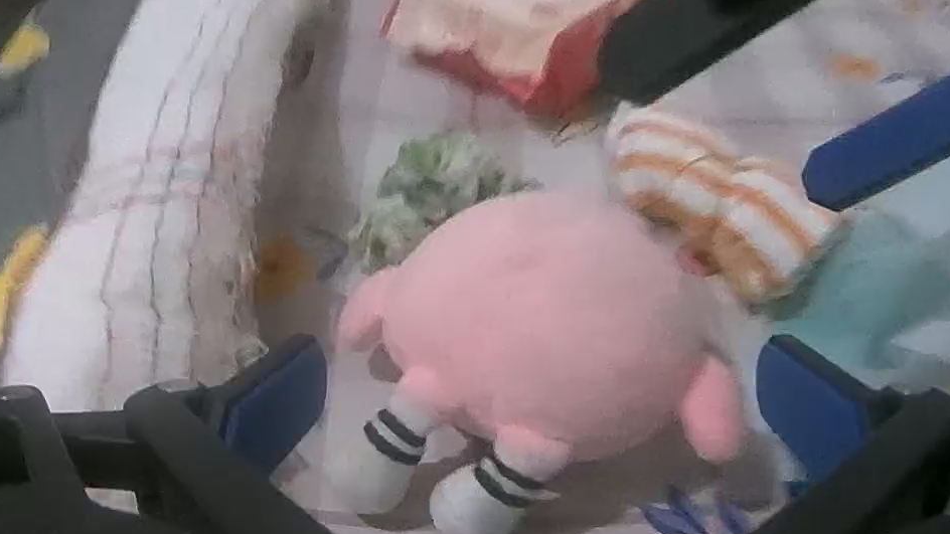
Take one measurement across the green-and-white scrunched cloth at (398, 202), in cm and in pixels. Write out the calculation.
Physical size ~ 6.8 cm
Edges: (350, 232), (488, 150)
Size in pixels = sqrt((488 - 350)**2 + (232 - 150)**2) = 161 px
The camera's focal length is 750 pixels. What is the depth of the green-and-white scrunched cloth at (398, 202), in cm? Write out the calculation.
Distance = focal length * physical size / size in pixels = 750 * 6.8 / 161 = 31.7 cm
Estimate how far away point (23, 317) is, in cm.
19.4
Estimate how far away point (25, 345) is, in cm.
18.5
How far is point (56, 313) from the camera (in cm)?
19.4
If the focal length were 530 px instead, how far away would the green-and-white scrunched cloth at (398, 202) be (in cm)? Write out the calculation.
Distance = focal length * physical size / size in pixels = 530 * 6.8 / 161 = 22.4 cm
